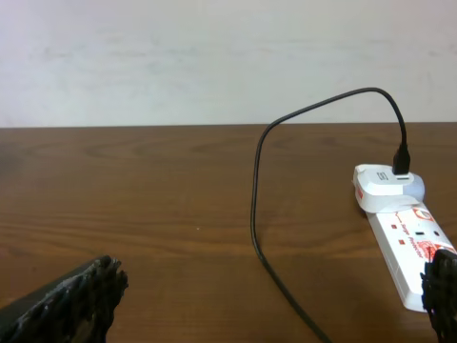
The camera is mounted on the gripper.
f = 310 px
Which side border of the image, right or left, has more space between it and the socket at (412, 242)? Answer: Left.
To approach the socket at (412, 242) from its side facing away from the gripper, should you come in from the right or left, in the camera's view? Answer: Right.
